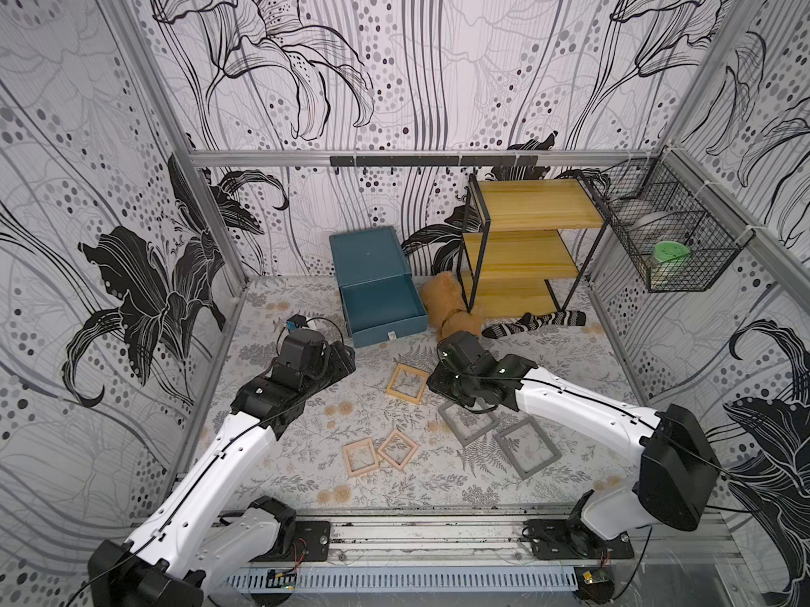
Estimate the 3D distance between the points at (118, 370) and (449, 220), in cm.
89.5
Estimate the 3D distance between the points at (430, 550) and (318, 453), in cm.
32.0
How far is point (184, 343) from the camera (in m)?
0.962
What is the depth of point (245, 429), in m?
0.487
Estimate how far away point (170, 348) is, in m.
0.897
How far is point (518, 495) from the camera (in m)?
0.808
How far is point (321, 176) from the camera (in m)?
0.998
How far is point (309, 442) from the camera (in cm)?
89.3
